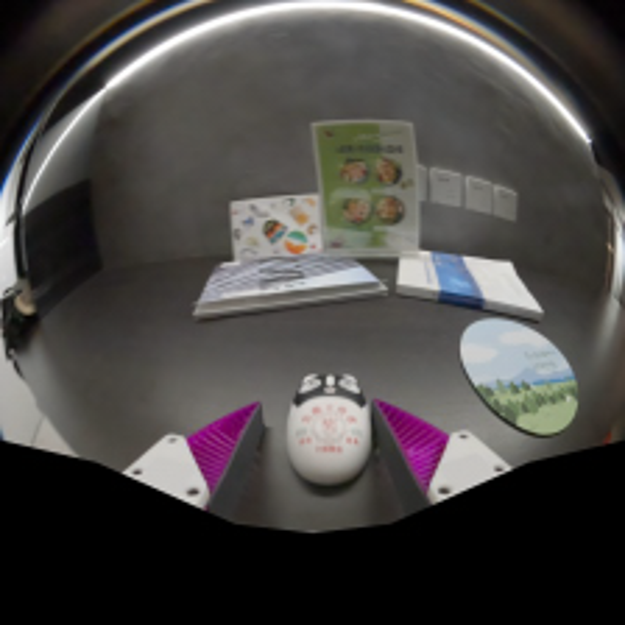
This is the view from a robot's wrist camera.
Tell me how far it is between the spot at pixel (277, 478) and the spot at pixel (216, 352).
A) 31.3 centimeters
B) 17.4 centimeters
B
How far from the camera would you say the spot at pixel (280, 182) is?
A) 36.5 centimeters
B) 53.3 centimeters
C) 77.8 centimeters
B
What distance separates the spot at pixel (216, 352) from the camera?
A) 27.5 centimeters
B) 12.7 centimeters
A
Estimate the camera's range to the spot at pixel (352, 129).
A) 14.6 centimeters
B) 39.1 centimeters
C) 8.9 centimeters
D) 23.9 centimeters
B
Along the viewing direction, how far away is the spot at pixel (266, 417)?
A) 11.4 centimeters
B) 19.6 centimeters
B
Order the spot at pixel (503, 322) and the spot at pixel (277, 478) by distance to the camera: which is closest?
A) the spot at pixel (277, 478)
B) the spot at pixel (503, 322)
A
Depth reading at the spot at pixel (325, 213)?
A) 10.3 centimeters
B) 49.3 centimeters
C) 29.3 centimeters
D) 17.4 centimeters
B
